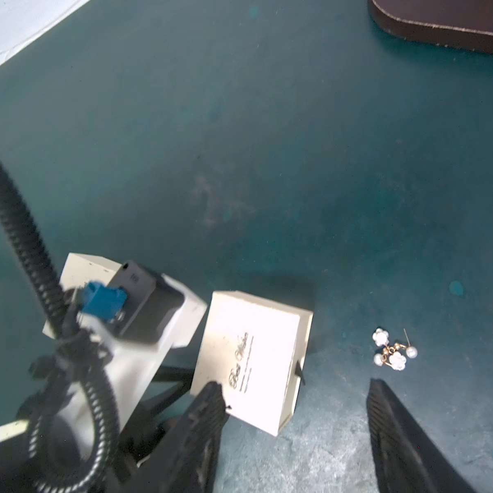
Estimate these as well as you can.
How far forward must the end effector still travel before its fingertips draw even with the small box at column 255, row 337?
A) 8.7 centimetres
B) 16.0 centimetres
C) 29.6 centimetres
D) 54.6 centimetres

A) 8.7 centimetres

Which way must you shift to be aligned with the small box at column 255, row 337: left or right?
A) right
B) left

B) left

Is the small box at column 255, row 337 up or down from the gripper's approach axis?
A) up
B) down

B) down

